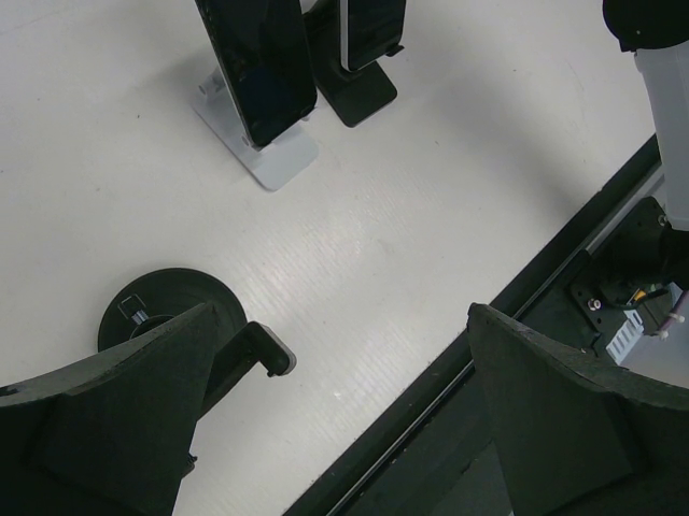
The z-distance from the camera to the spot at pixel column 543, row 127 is 50.6 centimeters.
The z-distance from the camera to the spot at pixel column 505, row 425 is 11.4 centimeters.
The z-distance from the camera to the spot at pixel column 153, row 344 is 10.3 centimeters.
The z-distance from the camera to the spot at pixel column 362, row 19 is 33.6 centimeters.
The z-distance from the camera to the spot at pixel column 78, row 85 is 34.2 centimeters.
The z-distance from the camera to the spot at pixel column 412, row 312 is 41.6 centimeters.
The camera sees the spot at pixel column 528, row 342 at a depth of 10.3 centimeters.
